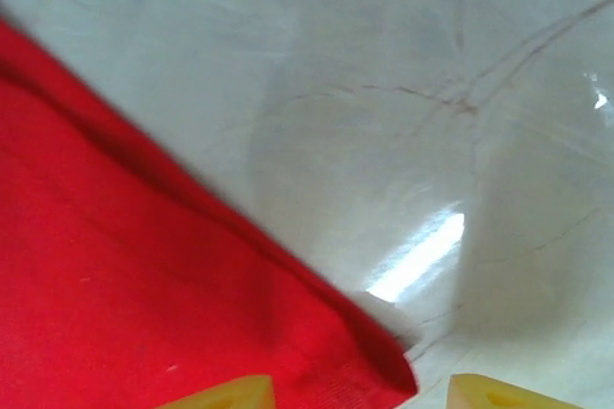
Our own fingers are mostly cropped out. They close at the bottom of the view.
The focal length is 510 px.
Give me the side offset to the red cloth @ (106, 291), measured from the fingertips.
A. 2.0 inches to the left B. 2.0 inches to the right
A
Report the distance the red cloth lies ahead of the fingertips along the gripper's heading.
0.7 inches
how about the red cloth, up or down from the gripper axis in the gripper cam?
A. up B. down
A
